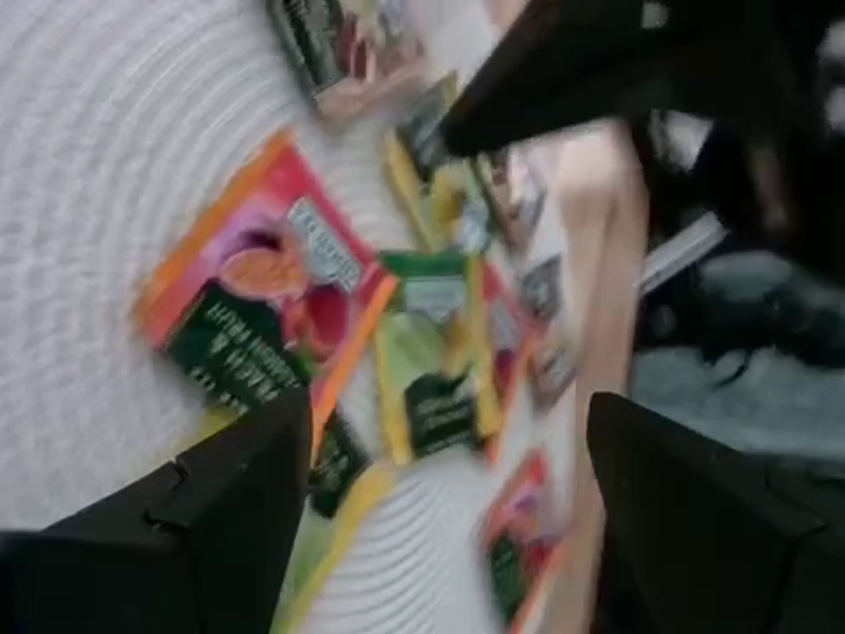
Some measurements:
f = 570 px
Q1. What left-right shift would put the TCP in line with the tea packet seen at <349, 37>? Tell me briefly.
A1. Estimate: 3.2 centimetres left.

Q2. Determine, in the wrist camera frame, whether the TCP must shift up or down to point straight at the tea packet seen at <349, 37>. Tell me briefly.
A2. Up, in the image.

